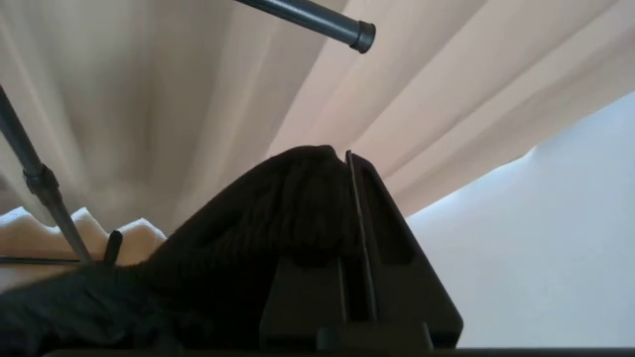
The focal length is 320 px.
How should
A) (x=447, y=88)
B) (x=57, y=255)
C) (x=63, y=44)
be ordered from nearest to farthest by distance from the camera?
1. (x=63, y=44)
2. (x=447, y=88)
3. (x=57, y=255)

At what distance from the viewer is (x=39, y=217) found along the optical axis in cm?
103.0

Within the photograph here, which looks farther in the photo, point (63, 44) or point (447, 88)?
point (447, 88)

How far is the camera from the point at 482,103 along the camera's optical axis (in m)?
0.684

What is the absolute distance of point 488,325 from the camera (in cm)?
81.9

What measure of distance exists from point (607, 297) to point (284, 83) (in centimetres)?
75.7

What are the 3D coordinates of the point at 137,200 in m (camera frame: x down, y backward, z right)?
(0.070, -1.029, -0.574)

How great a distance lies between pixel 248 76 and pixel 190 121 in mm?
187

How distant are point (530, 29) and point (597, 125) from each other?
34.7cm

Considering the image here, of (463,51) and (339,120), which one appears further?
(339,120)

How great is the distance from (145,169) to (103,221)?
0.459 m

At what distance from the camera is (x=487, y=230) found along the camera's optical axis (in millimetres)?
871

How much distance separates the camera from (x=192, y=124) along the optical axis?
27.57 inches

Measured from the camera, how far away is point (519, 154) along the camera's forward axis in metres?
0.839

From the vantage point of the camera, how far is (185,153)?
0.791 meters

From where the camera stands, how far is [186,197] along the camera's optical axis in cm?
102.0

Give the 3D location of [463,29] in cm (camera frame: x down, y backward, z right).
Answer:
(-24.5, -52.5, 24.1)

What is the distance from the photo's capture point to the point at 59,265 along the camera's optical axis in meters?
1.058

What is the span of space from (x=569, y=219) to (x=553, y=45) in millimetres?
389

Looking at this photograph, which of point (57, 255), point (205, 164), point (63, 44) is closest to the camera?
point (63, 44)

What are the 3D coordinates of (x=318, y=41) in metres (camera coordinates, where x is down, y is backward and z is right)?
(-0.226, -0.528, 0.004)

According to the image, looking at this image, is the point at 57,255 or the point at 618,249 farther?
the point at 57,255

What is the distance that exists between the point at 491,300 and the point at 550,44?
24.15 inches
